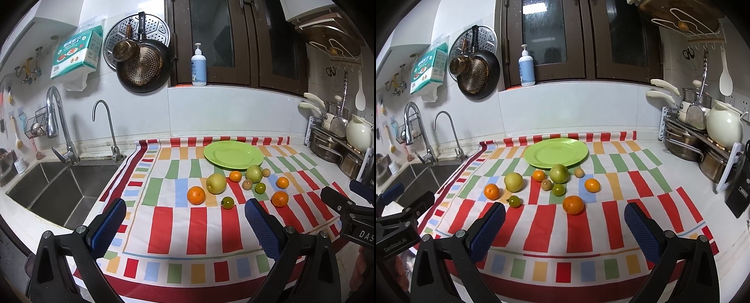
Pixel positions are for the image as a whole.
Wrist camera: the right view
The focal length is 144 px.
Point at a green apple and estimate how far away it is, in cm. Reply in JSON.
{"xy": [558, 174], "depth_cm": 34.7}
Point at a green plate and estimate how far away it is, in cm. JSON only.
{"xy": [556, 152], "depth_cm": 51.6}
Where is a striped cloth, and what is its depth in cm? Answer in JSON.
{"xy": [549, 223], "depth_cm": 26.0}
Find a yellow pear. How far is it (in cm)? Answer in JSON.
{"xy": [513, 182], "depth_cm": 32.8}
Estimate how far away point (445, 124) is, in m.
0.561
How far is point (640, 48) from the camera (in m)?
0.443
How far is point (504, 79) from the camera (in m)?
0.531
